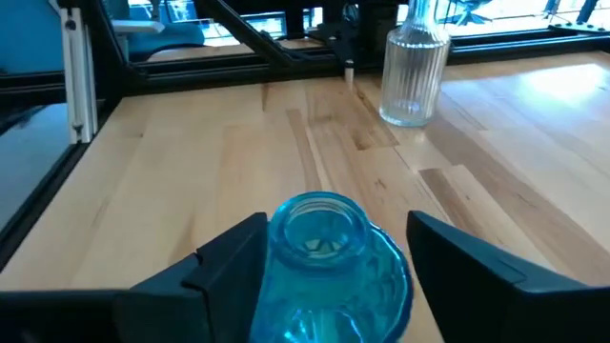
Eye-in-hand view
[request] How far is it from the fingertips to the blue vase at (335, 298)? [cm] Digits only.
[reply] 2.5
